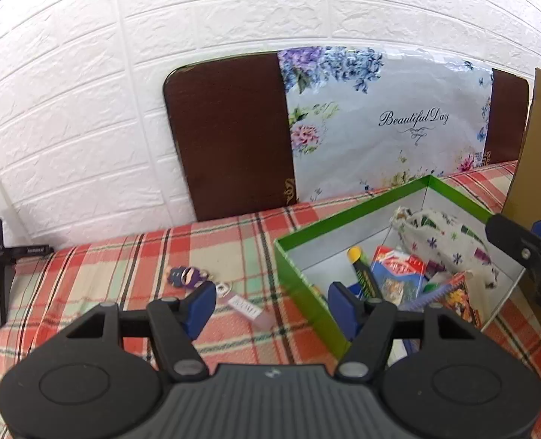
The range from the camera to the floral cloth pouch @ (x=443, y=235) is 0.254 m.
The range from the camera to the purple figure keychain @ (x=187, y=276) is 0.335 m.
The range from the camera to the spot at (x=105, y=190) is 0.412 m.
The range from the camera to the colourful booklet @ (x=462, y=299) is 0.214 m.
The range from the camera to the card pack @ (x=398, y=273) is 0.263 m.
